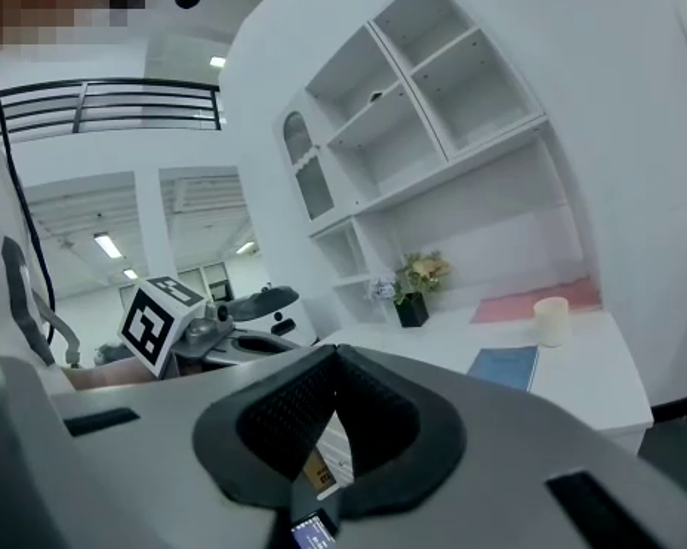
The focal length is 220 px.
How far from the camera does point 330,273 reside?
1079mm

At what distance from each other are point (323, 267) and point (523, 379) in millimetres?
886

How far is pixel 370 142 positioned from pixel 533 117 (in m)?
0.695

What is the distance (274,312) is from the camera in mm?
1252

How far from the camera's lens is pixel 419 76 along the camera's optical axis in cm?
51.4

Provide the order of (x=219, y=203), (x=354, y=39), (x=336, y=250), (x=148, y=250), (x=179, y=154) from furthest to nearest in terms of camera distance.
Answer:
(x=219, y=203)
(x=179, y=154)
(x=148, y=250)
(x=336, y=250)
(x=354, y=39)

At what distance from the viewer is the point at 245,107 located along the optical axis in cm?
158.3

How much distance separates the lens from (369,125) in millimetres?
759

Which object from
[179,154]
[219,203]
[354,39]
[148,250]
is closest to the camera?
[354,39]

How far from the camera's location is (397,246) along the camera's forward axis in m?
1.004

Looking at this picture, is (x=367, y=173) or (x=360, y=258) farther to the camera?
(x=360, y=258)

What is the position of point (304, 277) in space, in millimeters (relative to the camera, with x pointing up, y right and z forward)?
(-24, -278, 1580)

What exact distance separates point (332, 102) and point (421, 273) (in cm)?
90.4

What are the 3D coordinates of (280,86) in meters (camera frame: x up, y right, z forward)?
(1.281, -0.437, 1.185)

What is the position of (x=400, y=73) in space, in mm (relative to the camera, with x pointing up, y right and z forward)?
(620, 185, 521)

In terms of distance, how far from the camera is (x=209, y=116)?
6.536ft

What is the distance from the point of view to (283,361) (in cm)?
9.5

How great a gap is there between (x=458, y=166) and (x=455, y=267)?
16.51 inches

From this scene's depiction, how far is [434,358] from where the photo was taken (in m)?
0.608

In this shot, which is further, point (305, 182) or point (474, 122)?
point (305, 182)

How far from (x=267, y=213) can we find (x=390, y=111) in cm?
131.3

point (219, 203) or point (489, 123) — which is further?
point (219, 203)

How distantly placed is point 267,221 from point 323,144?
109.7cm
